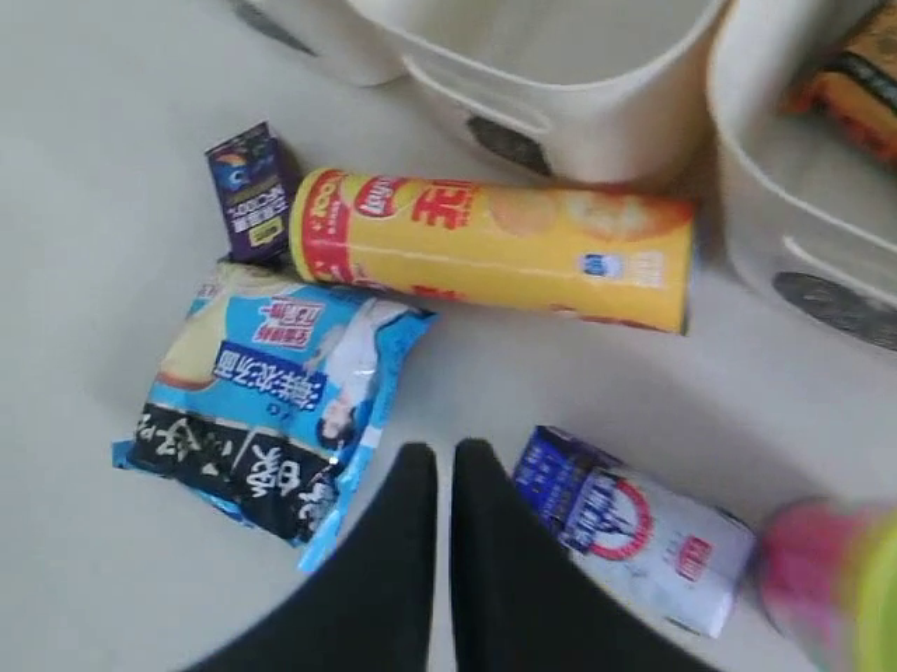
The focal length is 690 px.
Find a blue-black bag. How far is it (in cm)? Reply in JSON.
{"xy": [266, 399], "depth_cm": 37.5}
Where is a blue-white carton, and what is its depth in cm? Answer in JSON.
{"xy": [637, 524], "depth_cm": 29.8}
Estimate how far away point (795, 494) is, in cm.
32.6
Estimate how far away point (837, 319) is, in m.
0.315
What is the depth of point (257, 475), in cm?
36.4
